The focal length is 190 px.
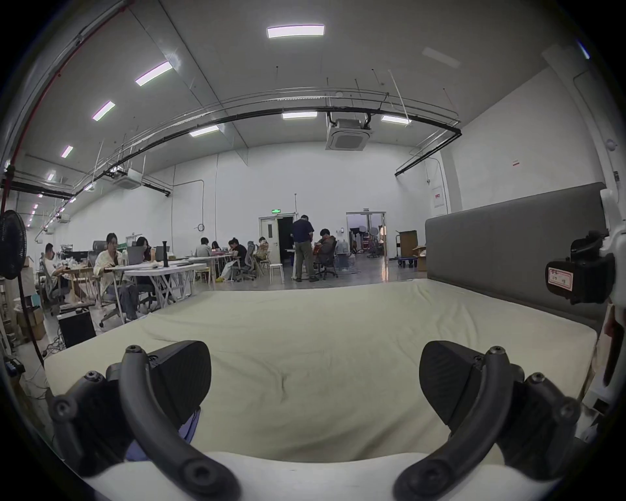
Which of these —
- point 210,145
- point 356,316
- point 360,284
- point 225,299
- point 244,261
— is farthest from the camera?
point 210,145

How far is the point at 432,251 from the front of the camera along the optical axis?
4.352ft

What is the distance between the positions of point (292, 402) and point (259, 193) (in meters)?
7.642

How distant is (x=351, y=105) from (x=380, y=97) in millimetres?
968

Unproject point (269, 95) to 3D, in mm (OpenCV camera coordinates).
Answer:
(-1242, -4416, 3960)

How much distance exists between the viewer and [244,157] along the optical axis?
6648 mm

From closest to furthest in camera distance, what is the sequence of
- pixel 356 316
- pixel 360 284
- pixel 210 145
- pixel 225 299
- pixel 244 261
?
pixel 356 316 < pixel 225 299 < pixel 360 284 < pixel 244 261 < pixel 210 145

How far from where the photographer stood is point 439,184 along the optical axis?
6.481 m

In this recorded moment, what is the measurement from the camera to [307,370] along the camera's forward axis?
1.449ft

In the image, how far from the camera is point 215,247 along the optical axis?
5.992 m

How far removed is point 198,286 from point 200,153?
6.206m

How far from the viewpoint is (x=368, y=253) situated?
7.599m

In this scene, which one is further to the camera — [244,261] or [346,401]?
[244,261]

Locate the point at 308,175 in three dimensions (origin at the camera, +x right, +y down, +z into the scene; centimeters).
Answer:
(-17.9, -308.3, 719.3)

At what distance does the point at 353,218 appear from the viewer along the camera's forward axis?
7.520 meters

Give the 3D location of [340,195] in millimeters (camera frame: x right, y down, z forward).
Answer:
(1117, -2262, 7252)

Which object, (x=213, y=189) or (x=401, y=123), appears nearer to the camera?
(x=401, y=123)

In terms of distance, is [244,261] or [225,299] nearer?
[225,299]

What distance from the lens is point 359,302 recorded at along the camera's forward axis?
3.308 ft

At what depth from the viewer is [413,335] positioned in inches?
21.75

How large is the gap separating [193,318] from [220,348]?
15.48 inches

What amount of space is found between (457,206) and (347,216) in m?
4.776

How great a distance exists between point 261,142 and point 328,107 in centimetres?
465.1
